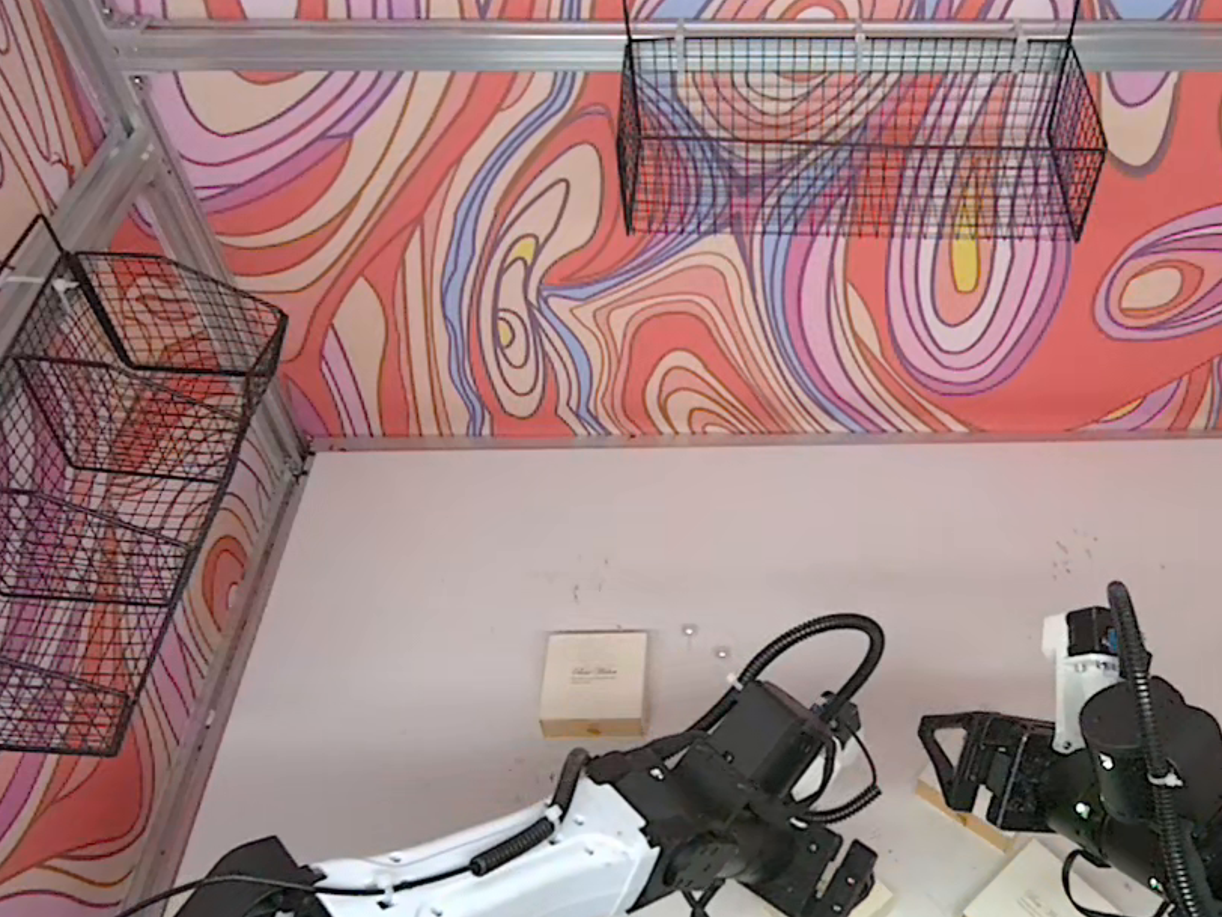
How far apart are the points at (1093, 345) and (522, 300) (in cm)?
59.8
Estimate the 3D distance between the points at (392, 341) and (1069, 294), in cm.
70.1
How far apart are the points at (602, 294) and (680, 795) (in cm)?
64.3
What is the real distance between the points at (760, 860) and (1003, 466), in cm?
62.8
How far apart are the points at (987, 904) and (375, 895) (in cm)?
53.0
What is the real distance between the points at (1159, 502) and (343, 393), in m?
0.90
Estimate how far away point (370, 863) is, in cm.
49.2
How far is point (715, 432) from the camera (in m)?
1.26
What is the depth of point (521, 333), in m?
1.15
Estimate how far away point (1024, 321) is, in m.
1.15
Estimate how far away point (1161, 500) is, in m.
1.21
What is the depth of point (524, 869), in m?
0.53
